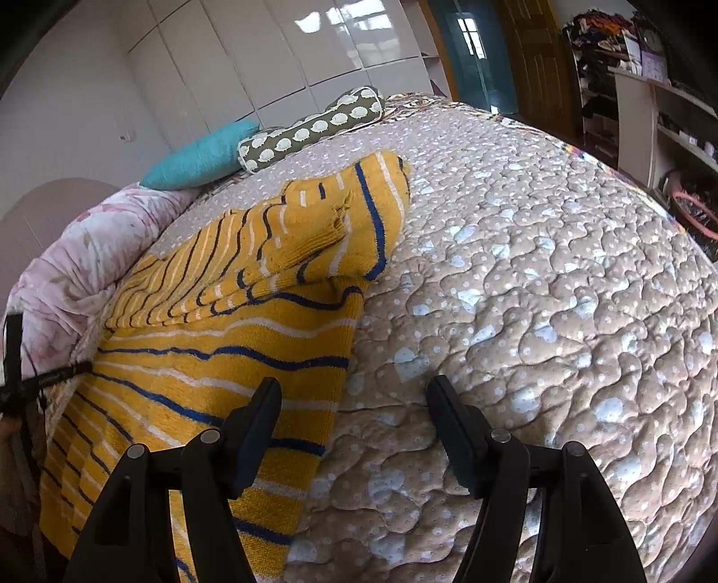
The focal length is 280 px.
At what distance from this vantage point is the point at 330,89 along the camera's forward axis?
1545 mm

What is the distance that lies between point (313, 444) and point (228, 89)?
2.37m

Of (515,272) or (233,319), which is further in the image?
(233,319)

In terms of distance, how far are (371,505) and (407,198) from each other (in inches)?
7.82

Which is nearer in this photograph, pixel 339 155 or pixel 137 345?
pixel 137 345

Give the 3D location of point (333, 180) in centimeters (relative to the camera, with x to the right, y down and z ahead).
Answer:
(-2.0, -12.4, 24.4)

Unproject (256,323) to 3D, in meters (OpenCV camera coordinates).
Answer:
(-0.060, 0.008, 0.160)

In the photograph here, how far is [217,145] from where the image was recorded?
24.92 inches

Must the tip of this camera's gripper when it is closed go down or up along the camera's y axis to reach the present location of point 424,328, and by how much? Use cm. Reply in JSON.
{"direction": "up", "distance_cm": 2.7}

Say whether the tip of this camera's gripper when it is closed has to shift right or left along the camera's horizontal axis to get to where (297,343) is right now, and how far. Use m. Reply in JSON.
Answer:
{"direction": "left", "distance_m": 0.032}

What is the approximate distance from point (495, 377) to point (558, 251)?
95mm

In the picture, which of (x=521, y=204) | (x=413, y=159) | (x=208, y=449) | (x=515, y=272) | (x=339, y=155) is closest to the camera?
(x=208, y=449)

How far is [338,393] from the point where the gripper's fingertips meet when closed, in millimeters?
11

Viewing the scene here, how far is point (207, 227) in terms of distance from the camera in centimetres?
28.1

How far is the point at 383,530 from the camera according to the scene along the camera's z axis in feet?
0.26

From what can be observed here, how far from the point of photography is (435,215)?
0.20m

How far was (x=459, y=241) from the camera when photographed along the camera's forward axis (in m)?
0.17

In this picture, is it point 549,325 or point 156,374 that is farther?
point 156,374

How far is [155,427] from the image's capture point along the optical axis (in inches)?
5.26

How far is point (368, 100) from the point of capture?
0.56 m

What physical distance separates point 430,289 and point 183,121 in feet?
8.35

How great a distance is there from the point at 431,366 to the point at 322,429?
0.06 metres

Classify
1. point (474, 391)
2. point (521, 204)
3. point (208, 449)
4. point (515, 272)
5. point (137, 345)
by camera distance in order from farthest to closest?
point (137, 345) > point (521, 204) > point (515, 272) > point (474, 391) > point (208, 449)

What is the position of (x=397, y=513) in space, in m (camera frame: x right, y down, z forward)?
(0.016, 0.076, 0.081)

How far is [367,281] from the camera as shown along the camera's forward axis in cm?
15.6

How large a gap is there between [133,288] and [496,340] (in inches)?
16.25

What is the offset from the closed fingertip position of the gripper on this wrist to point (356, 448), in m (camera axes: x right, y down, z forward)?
(0.000, 0.022, -0.024)
